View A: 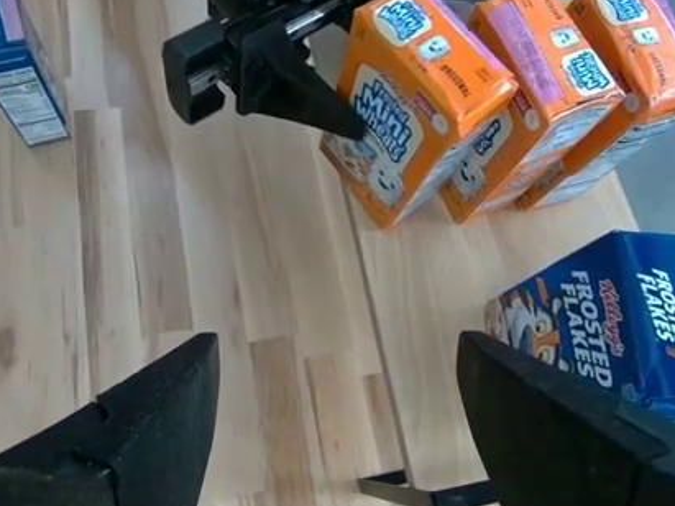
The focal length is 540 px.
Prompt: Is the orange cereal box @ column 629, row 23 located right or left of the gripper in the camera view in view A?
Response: right

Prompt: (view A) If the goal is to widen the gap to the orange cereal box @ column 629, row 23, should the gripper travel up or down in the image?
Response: down

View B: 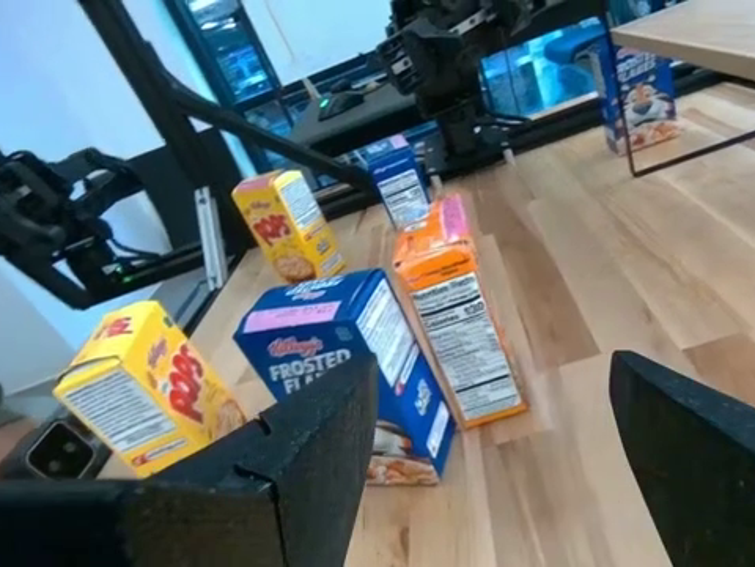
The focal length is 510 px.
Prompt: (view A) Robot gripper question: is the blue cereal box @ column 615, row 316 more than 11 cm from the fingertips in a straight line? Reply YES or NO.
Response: YES

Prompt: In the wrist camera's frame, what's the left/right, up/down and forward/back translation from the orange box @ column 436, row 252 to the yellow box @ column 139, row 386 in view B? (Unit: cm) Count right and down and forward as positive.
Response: [-16.7, +7.3, +2.7]

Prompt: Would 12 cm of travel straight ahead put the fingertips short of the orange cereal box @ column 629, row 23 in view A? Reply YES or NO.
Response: YES

